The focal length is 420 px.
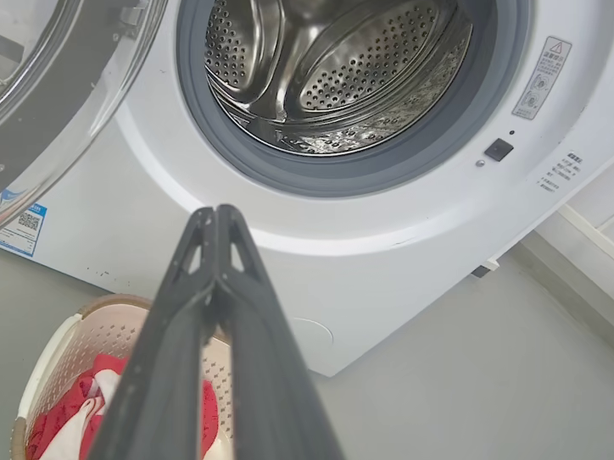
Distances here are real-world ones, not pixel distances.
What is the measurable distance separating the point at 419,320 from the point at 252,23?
79.0 cm

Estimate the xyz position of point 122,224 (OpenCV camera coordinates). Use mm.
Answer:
(-243, -6, 522)

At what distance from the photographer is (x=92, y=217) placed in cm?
51.4

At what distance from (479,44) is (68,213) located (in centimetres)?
52.2

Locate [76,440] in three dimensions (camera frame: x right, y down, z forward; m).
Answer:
(-0.237, 0.222, 0.411)

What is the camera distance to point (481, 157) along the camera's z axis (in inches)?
20.19

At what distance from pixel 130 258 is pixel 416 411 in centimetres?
63.5

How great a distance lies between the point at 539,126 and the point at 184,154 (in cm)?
39.5

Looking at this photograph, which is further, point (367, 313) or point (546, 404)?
point (546, 404)

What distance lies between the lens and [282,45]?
30.59 inches

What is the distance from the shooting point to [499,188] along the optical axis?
1.742 feet

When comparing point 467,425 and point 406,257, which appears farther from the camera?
point 467,425

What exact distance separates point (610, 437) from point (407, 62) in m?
1.099

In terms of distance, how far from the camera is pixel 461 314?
1.245 meters

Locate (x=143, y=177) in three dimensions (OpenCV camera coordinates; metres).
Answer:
(-0.197, -0.063, 0.478)

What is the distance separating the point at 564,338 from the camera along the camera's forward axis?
4.912 ft

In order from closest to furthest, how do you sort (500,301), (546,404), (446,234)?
(446,234) < (546,404) < (500,301)

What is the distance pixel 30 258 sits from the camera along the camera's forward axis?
0.559m

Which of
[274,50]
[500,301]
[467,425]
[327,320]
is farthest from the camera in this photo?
[500,301]

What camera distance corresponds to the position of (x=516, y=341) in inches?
51.36

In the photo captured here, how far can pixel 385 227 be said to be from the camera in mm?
568

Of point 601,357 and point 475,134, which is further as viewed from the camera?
point 601,357

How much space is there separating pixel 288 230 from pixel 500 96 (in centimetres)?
28.2
